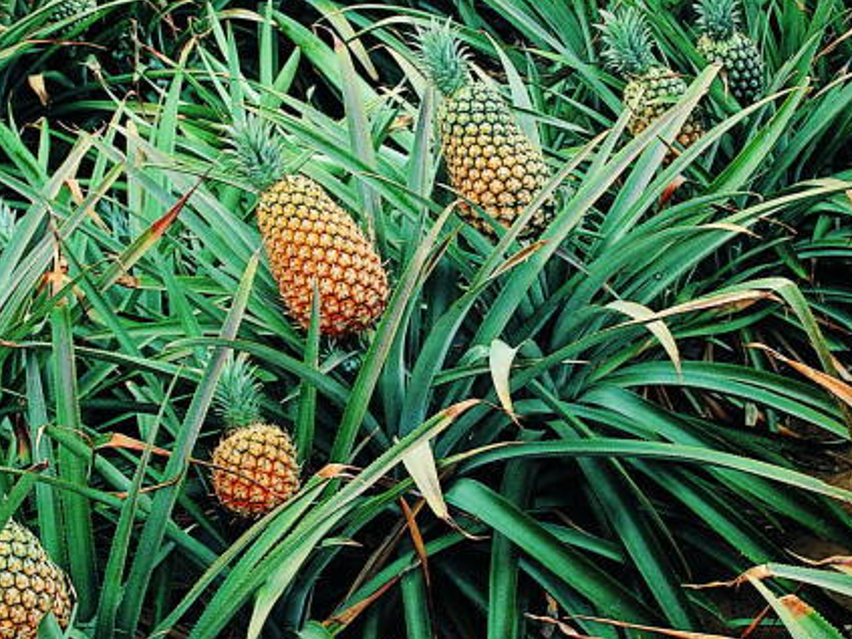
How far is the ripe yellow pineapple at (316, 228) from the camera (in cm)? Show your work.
Edges: (252, 114), (339, 338)
Physical span: about 31.0 cm
Span in pixels = sqrt((339 - 252)^2 + (338 - 114)^2) = 240 px
Focal length: about 1400 px
Distance = focal length * physical span / span in pixels = 1400 * 31.0 / 240 = 180.8 cm
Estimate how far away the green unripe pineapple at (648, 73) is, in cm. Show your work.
Edges: (623, 1), (689, 144)
Physical span: about 27.3 cm
Span in pixels = sqrt((689 - 623)^2 + (144 - 1)^2) = 157 px
Distance = focal length * physical span / span in pixels = 1400 * 27.3 / 157 = 243.4 cm
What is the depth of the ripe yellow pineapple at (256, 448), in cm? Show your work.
Edges: (223, 367), (294, 496)
Physical span: about 17.4 cm
Span in pixels = sqrt((294 - 223)^2 + (496 - 367)^2) = 147 px
Distance = focal length * physical span / span in pixels = 1400 * 17.4 / 147 = 165.7 cm
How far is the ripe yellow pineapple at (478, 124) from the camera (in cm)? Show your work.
Edges: (422, 31), (536, 206)
Physical span: about 29.2 cm
Span in pixels = sqrt((536 - 422)^2 + (206 - 31)^2) = 209 px
Distance = focal length * physical span / span in pixels = 1400 * 29.2 / 209 = 195.6 cm
